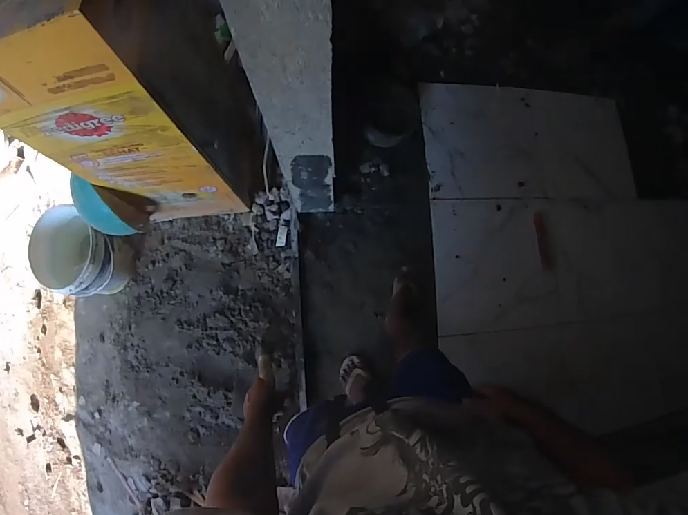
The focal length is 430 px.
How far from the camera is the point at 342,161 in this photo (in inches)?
61.70

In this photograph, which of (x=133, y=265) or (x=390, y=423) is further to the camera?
(x=133, y=265)

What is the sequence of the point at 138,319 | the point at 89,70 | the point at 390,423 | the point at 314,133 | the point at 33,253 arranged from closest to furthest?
the point at 390,423
the point at 89,70
the point at 314,133
the point at 33,253
the point at 138,319

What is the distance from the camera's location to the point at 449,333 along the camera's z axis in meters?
1.518

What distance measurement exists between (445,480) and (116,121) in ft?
2.786

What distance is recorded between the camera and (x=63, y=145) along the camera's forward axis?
828mm

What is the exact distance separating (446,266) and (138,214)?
3.827 ft

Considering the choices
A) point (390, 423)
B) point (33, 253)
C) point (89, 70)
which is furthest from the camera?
point (33, 253)

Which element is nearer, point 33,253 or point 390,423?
point 390,423

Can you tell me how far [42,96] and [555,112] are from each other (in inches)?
70.36

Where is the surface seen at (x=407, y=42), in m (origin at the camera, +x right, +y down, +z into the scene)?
(0.265, -0.886, 1.584)

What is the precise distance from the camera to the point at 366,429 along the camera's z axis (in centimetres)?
48.9

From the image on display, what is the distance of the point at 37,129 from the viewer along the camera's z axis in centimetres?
72.8

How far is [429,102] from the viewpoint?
5.188 feet

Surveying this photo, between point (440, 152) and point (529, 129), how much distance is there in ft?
1.333

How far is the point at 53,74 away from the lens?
55.3 centimetres

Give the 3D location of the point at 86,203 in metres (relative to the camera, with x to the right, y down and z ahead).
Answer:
(-0.812, -0.162, 1.156)

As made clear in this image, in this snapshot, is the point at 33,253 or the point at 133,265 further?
the point at 133,265

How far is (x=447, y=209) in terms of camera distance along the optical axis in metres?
1.567

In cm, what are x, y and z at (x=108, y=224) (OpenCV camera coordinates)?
(-74.6, -9.7, 119.8)

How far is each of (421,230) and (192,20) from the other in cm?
105.8

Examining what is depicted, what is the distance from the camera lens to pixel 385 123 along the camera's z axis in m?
1.577

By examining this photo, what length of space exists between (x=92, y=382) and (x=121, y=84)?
1.430 meters
